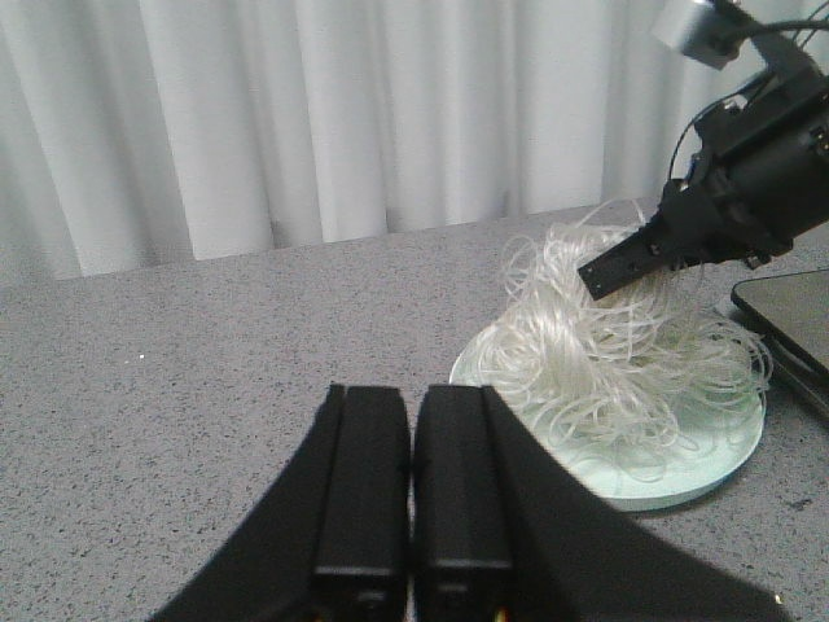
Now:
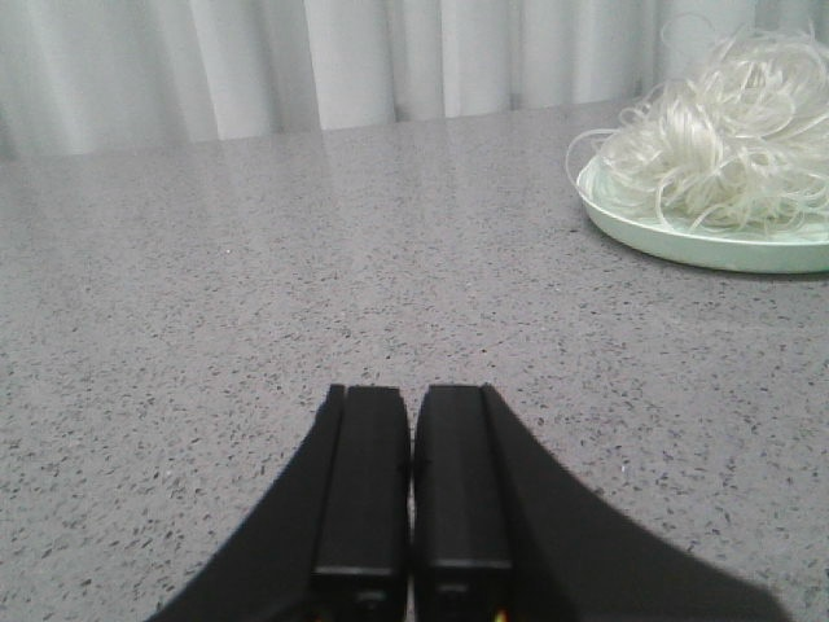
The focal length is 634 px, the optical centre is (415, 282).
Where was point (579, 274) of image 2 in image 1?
hidden
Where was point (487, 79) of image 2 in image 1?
[363, 201]
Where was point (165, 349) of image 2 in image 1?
out of view
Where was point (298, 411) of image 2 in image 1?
out of view
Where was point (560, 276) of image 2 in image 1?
hidden
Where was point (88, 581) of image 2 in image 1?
out of view
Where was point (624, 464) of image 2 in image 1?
out of view
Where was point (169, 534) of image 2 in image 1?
out of view
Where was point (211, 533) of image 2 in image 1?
out of view
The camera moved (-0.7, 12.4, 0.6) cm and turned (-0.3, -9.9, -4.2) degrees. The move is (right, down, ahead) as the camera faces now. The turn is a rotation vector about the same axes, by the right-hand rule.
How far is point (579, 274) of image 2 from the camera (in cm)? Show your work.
Match in image 1: hidden, so can't triangulate
Estimated depth ≈ 32.1 cm
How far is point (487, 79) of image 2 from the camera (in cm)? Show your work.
Match in image 1: (363, 201)
Lens distortion: small
With the camera's turn undone = (363, 201) rotated by (0.3, 9.9, 4.2) degrees = (479, 198)
Shift in y = 198 - 79 = 119 px
Pixels from centre = 198 - 282 = -84 px
Depth = (focal length · move down - pixels from centre · move ahead) / shift = (634 · 12.4 - (-84) · 0.6) / 119 = (7861.6 - (-50.4)) / 119 = 7912 / 119 = 66.5 cm
